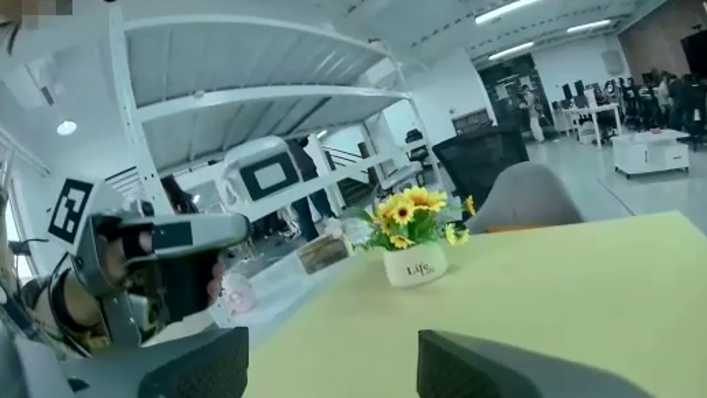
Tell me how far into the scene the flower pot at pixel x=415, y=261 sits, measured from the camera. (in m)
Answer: 0.360 meters
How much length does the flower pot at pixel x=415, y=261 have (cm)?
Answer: 11.9 centimeters
